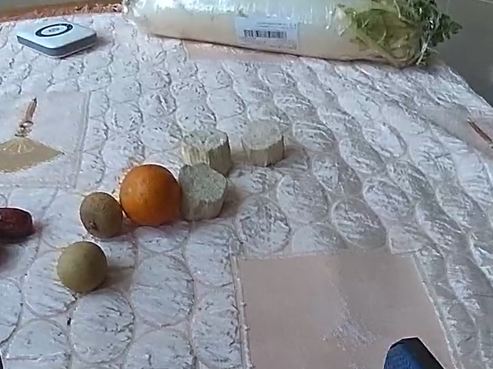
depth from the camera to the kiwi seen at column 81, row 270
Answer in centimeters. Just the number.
21.6
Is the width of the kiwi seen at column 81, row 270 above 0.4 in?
Yep
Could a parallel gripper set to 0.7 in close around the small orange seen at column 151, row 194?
Nope
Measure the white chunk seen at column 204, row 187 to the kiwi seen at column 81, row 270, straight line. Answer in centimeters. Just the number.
8.6
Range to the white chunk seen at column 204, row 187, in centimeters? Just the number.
25.8
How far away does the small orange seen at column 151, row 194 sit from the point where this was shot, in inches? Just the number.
9.5
